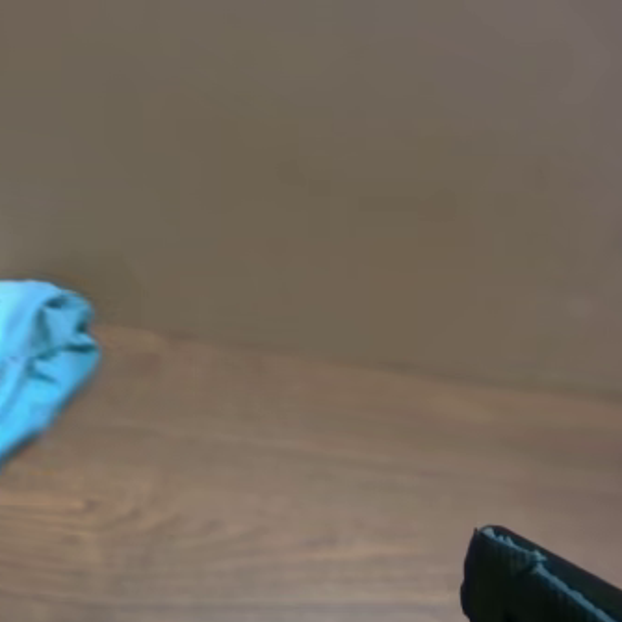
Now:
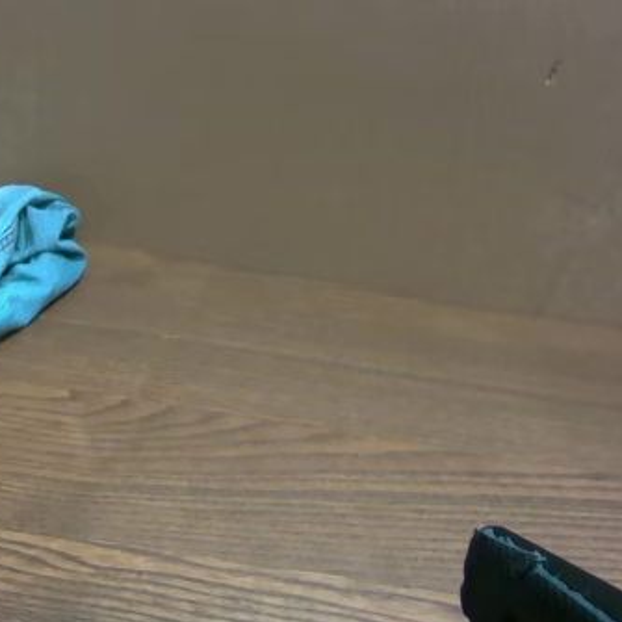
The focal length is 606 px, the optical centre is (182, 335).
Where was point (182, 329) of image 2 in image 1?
[188, 424]
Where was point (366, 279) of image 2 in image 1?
[365, 355]
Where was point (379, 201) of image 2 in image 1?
[375, 288]
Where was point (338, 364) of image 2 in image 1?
[334, 458]
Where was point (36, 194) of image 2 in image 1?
[51, 293]
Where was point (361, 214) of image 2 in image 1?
[358, 299]
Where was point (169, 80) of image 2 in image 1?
[174, 185]
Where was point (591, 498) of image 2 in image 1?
hidden
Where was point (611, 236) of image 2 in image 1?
[600, 317]
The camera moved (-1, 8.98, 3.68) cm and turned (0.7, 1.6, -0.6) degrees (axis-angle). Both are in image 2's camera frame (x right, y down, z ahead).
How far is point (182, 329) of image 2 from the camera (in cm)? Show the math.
Same point in image 1: (188, 424)
Lens distortion: small
Without the rotation = (188, 424) rotated by (-0.7, -1.6, 0.6) degrees = (170, 432)
Parallax in y = 432 - 329 = 103 px
Pixels from centre = 432 - 335 = 97 px
Depth = (focal length * move down - pixels from centre * move ahead) / parallax = (606 * 8.98 - 97 * 3.68) / 103 = (5441.88 - 356.96) / 103 = 5084.92 / 103 = 49.4 cm
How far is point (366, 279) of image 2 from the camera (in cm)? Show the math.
Same point in image 1: (365, 355)
Lens distortion: small
Without the rotation = (365, 355) rotated by (-0.7, -1.6, 0.6) degrees = (347, 364)
Parallax in y = 364 - 279 = 85 px
Pixels from centre = 364 - 335 = 29 px
Depth = (focal length * move down - pixels from centre * move ahead) / parallax = (606 * 8.98 - 29 * 3.68) / 85 = (5441.88 - 106.72) / 85 = 5335.16 / 85 = 62.8 cm
